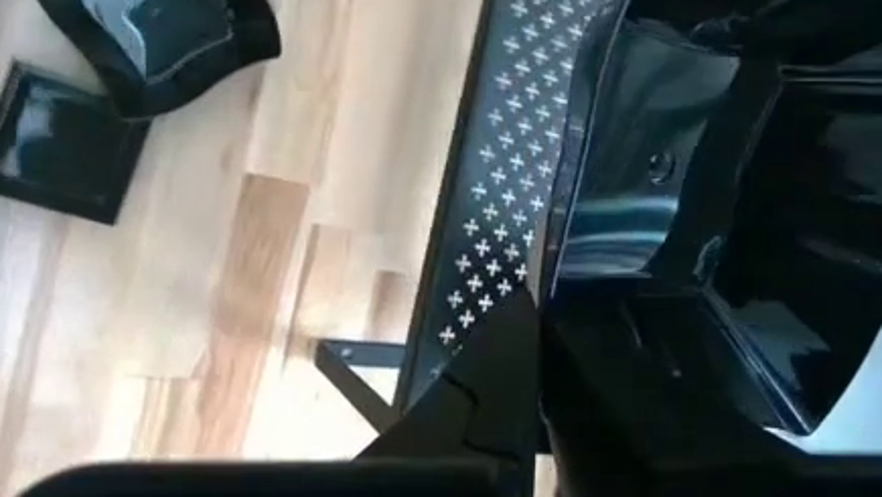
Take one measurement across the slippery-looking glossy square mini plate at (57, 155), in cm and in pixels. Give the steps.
Actual size ≈ 5.7 cm
Edges: (39, 205), (82, 91)
Size in pixels = sqrt((82 - 39)^2 + (205 - 91)^2) = 122 px
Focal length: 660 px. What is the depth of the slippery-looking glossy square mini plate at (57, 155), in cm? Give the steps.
Distance = focal length * actual size / size in pixels = 660 * 5.7 / 122 = 30.8 cm
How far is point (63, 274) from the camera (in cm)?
32.6
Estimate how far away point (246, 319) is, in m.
0.375
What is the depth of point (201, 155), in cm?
35.2
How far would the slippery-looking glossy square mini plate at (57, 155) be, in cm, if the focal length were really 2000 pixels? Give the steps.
Distance = focal length * actual size / size in pixels = 2000 * 5.7 / 122 = 93.4 cm
